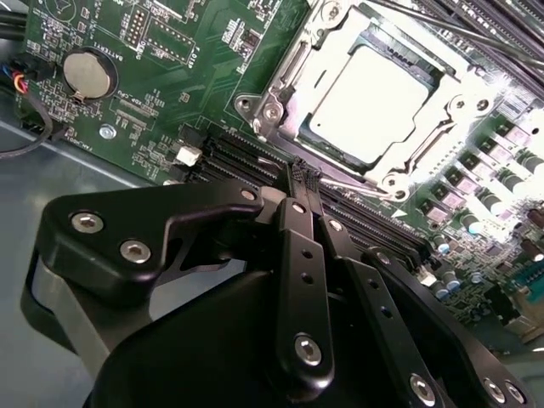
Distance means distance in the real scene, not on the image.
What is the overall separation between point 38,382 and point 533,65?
39.3 cm

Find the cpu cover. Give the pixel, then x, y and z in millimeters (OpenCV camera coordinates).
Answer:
(285,85), at (6, -50, 146)

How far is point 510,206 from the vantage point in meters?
0.182

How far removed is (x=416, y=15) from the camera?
0.133 meters

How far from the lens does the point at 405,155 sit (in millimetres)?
161

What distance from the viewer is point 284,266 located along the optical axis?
0.086 m

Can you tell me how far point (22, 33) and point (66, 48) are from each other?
2.6 centimetres

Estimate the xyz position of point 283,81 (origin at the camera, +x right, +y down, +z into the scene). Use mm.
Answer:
(5, -52, 144)

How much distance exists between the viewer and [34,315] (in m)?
0.078

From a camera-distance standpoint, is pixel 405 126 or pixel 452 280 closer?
pixel 405 126

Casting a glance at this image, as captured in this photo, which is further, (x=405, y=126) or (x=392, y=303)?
(x=405, y=126)

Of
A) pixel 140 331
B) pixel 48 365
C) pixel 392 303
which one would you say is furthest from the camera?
pixel 48 365

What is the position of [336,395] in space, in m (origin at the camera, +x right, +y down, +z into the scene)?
(0.013, 0.038, 0.065)

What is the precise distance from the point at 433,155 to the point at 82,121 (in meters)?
0.173

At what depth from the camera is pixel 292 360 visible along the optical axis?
61mm

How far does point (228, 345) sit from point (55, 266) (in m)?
0.039

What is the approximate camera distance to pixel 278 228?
0.106 m

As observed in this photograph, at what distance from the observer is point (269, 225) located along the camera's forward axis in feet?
0.371
